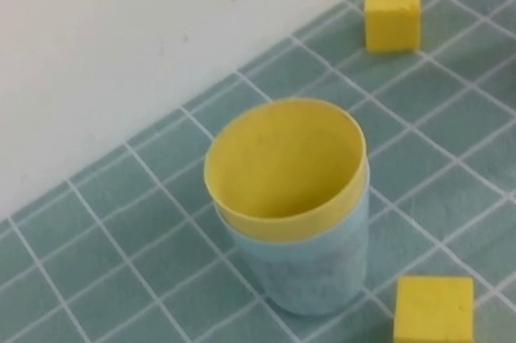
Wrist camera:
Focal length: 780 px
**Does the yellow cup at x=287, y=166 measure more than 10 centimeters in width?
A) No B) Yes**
A) No

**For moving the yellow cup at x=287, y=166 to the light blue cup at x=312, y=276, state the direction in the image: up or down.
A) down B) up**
A) down

